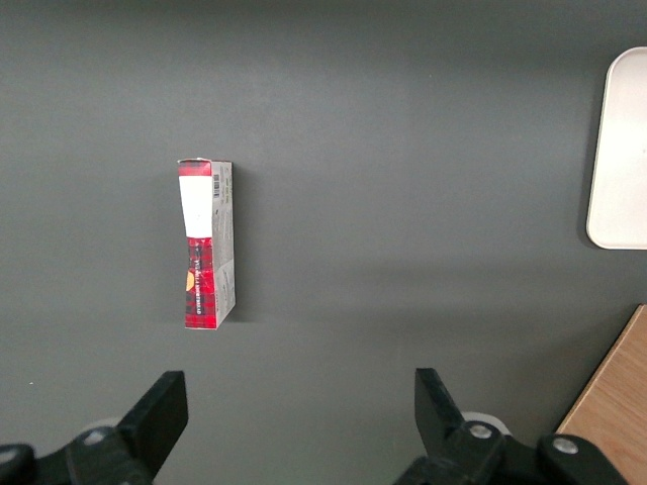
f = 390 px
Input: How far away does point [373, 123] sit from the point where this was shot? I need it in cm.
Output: The camera is 51.5 centimeters from point [373, 123].
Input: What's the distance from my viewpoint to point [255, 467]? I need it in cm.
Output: Close to 62.4 centimeters.
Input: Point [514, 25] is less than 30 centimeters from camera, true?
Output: No
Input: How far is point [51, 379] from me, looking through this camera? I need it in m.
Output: Roughly 0.591 meters from the viewpoint.
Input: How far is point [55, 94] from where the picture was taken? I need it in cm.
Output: It's roughly 50.7 centimeters from the lens.
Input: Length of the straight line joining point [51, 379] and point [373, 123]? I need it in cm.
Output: Around 60.6 centimeters, point to point.
